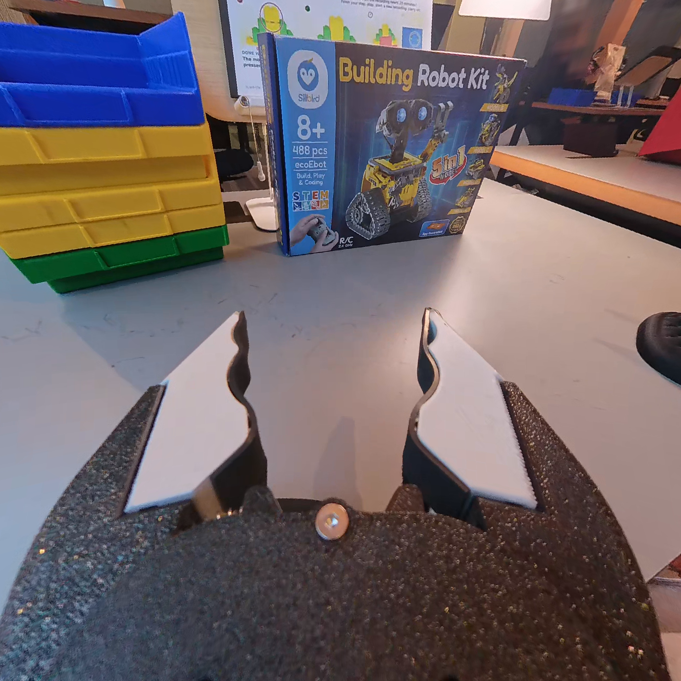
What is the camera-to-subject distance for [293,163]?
33.3cm

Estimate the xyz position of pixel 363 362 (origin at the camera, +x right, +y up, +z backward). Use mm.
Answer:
(22, -21, -271)

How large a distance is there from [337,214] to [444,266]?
173 millimetres

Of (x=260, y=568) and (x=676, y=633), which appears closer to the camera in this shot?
(x=260, y=568)

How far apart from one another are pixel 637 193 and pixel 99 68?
92.0 cm

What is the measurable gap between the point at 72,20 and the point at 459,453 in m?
1.95

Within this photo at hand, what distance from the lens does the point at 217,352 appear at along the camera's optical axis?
0.332ft

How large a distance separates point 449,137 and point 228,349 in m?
0.43

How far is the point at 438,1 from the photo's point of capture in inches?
121.07

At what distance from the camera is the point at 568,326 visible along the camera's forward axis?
1.073 feet

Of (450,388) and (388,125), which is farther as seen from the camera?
(388,125)

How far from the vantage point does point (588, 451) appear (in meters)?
0.21

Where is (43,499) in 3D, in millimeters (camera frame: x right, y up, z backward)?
(-181, -97, -174)

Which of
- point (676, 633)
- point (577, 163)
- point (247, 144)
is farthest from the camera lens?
point (247, 144)

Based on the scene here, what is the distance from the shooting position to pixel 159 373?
249 mm

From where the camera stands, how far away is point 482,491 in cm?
6.1

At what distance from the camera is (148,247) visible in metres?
0.33
